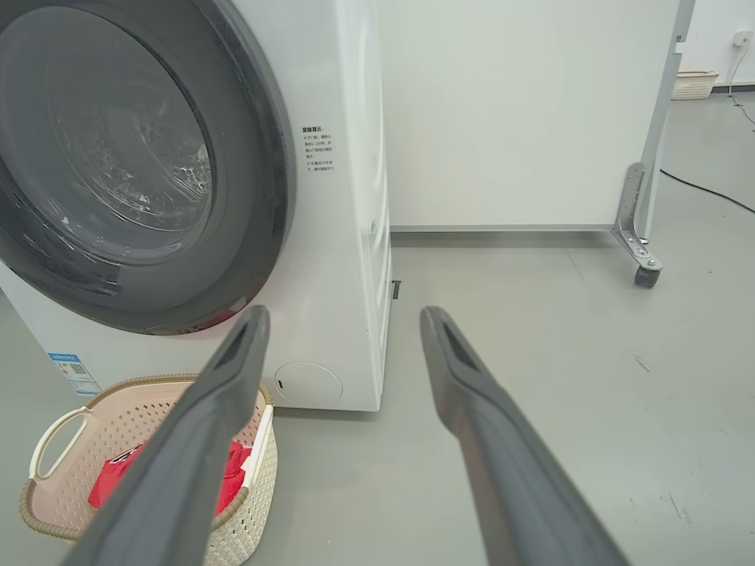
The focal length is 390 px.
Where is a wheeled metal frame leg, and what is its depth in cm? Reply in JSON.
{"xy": [649, 266], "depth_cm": 80.7}
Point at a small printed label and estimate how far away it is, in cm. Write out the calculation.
Pixel: (317, 138)
Opposite edges: (317, 126), (318, 171)
Span in the image = sqrt((318 - 317)^2 + (171 - 126)^2) = 45 px
Actual span: about 4.4 cm
Distance from the camera = focal length * actual span / span in the image = 390 * 4.4 / 45 = 38.1 cm
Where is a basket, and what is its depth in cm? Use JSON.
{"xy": [125, 411], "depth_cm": 57.0}
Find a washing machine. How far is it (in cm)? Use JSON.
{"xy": [149, 130], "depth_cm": 44.8}
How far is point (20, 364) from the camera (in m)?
0.866
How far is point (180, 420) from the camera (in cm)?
7.1
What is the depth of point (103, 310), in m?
0.518
